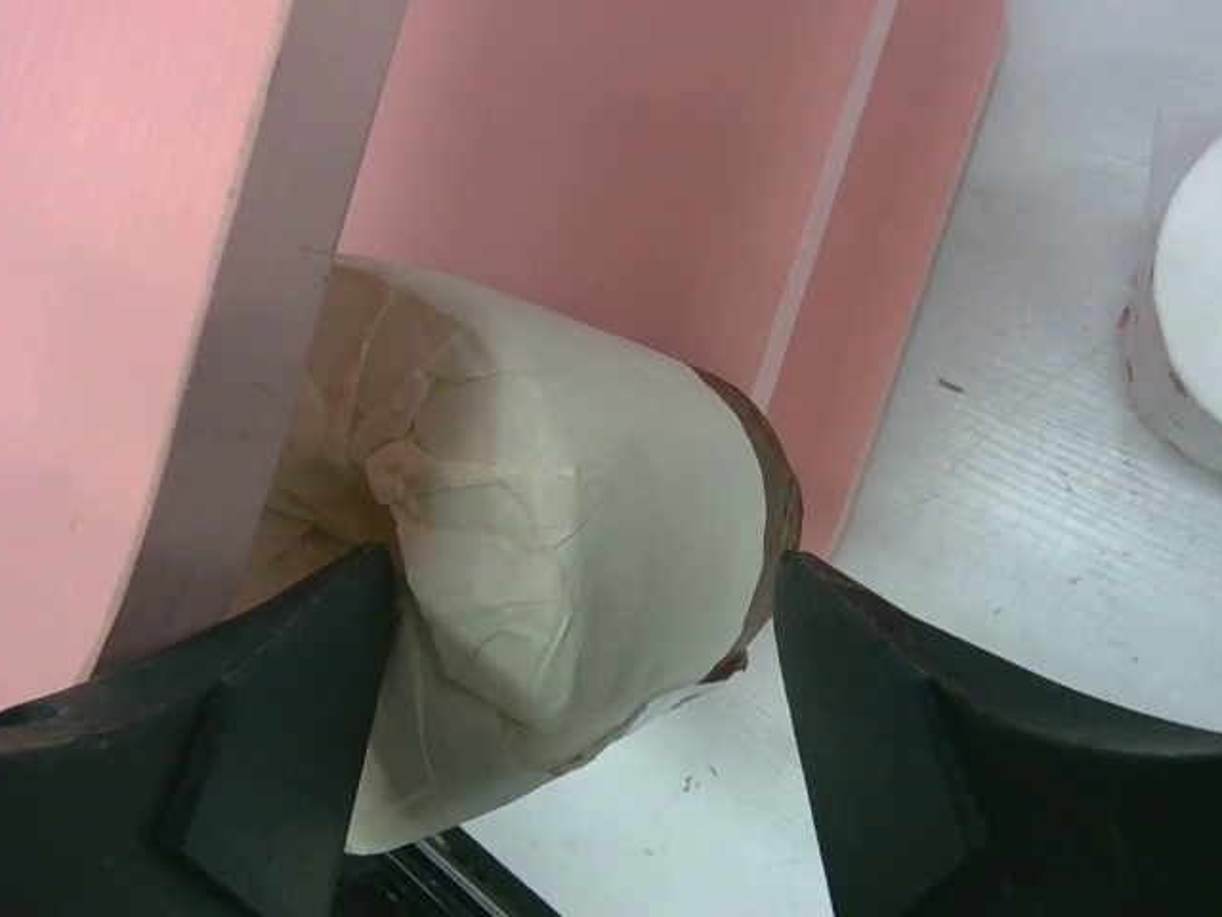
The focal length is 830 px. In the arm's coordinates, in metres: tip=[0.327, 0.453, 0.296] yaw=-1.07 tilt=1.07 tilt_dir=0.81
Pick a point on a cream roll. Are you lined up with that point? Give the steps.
Cream roll: pixel (558, 554)
Where the gripper would land if it went straight down: (580, 558)
Error right in the picture ~ 0.010 m (measured in the arm's xy plane; from this camera angle, the point appears left of the landing spot)
Error up in the picture ~ 0.000 m
Picture right, in the arm's axes = (cos(yaw), sin(yaw)) = (cos(-1.07), sin(-1.07)) = (0.480, -0.877)
Picture up, in the arm's axes = (-sin(yaw), cos(yaw)) = (0.877, 0.480)
Move = error right * picture right + error up * picture up = 0.010 * (0.480, -0.877) + 0.000 * (0.877, 0.480) = (0.005, -0.009) m
New position = tip + move = (0.327, 0.453) + (0.005, -0.009) = (0.332, 0.444) m
Length of the move = sqrt(0.005**2 + (-0.009)**2) = 0.010 m
Lined up (within 0.02 m)? 0.010 < 0.02, so yes
